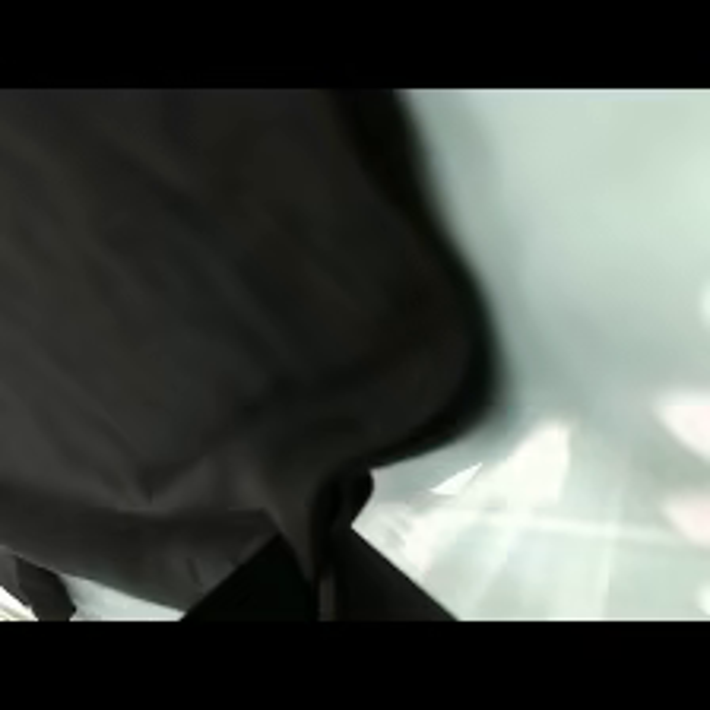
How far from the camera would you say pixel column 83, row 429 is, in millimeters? That's 280 millimeters.
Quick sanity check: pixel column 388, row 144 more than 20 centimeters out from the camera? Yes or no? No
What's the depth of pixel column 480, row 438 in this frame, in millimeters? About 177 millimeters.
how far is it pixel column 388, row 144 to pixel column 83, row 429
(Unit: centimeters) That's roughly 18.1 centimeters.
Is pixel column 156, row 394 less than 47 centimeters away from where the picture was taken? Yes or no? Yes
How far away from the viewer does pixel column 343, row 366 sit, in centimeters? Roughly 18.7 centimeters.
